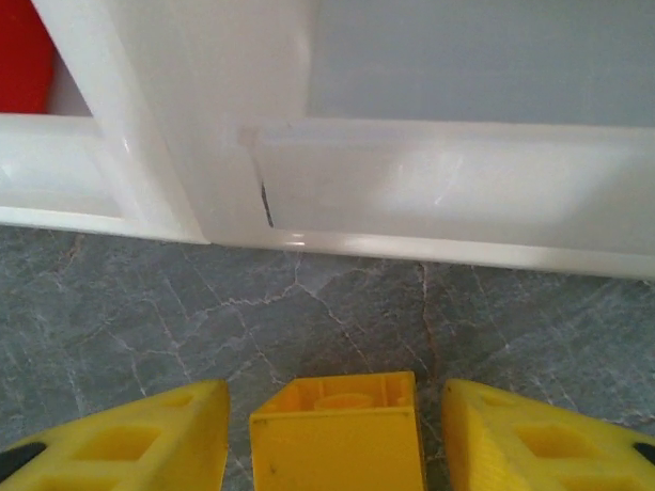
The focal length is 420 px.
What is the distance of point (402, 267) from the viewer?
0.108 metres

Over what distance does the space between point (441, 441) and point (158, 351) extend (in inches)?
3.18

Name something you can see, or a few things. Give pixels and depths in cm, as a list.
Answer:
- yellow lego [336, 444]: 7.7 cm

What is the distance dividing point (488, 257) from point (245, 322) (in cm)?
6.9

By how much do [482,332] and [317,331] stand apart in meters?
0.042

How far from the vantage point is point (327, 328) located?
0.363 ft

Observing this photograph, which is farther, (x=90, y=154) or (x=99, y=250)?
(x=99, y=250)

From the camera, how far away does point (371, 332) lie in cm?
10.8

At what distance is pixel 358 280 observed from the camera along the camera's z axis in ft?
0.361

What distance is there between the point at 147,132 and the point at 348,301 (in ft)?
0.210

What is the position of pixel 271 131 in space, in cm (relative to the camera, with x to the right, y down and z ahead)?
(-0.9, -1.8, 6.8)

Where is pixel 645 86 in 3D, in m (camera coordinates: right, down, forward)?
(0.076, -0.038, 0.097)

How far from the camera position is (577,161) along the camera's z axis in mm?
60

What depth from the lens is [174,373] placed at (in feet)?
0.389

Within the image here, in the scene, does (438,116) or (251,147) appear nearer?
(251,147)

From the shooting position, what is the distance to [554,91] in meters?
0.101

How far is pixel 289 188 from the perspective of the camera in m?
0.073

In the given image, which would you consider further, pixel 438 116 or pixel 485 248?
pixel 438 116
